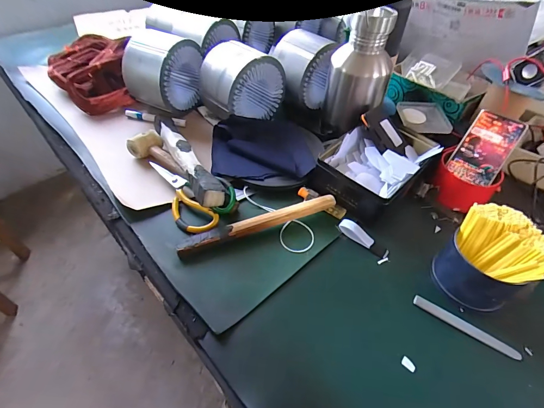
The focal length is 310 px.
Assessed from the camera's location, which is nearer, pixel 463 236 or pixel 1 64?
pixel 463 236

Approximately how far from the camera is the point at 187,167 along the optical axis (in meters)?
0.507

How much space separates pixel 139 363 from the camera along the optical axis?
1.036 metres

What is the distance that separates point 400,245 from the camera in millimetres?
496

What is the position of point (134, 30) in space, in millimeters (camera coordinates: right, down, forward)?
(-483, -611, 1103)

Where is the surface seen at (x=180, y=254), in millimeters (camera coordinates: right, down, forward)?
(-132, 73, 451)

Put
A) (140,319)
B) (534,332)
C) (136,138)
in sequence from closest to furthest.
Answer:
1. (534,332)
2. (136,138)
3. (140,319)

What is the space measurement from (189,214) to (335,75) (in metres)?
0.397

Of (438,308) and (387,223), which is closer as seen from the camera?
(438,308)

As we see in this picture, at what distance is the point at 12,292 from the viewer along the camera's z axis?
1.173 meters

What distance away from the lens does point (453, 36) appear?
0.750 meters

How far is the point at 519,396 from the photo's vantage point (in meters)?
0.364

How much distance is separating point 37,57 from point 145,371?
101.2 centimetres

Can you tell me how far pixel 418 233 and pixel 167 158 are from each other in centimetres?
46.1

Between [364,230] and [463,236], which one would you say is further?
[364,230]

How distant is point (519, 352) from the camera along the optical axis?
39.2 cm

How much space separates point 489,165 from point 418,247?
0.698 feet

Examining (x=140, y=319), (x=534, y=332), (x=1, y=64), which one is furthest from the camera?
(x=140, y=319)

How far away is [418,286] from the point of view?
0.446 m

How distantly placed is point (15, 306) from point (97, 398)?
50.4 centimetres

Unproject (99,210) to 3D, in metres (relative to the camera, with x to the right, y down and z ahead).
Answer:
(-0.291, 0.011, 0.528)

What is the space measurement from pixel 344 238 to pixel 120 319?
3.215ft

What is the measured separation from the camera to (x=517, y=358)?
1.276ft
